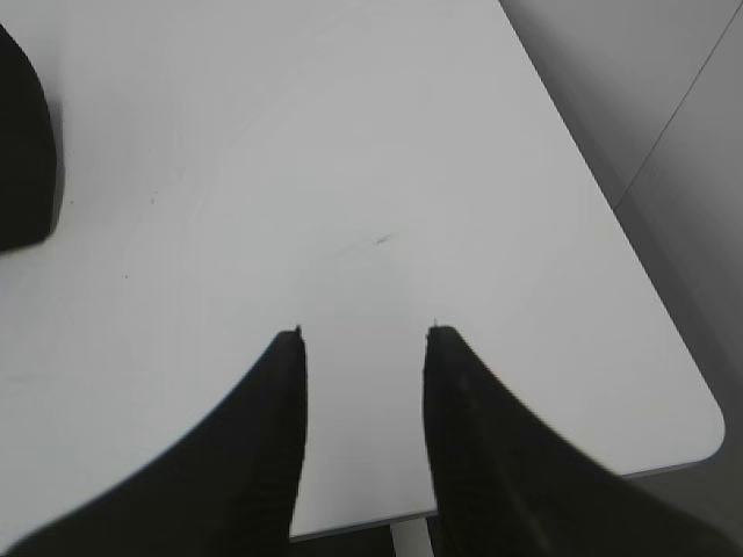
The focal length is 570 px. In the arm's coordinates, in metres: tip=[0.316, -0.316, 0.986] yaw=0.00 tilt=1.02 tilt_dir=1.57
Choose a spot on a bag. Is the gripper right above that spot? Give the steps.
Bag: at (24, 151)
Where the gripper would land: (358, 535)
Offset right in the image ≈ -0.212 m
Offset up in the image ≈ 0.218 m
Image right, in the arm's axes = (cos(yaw), sin(yaw)) = (cos(0.00), sin(0.00)) = (1.000, 0.000)
Image up, in the arm's axes = (-sin(yaw), cos(yaw)) = (0.000, 1.000)
Move = offset right * image right + offset up * image up = -0.212 * (1.000, 0.000) + 0.218 * (0.000, 1.000) = (-0.212, 0.218) m
Target = tip + move = (0.316, -0.316) + (-0.212, 0.218) = (0.104, -0.098) m
Distance to move = sqrt((-0.212)^2 + 0.218^2) = 0.304 m
Lined up (within 0.02 m)? 0.304 >= 0.02, so no
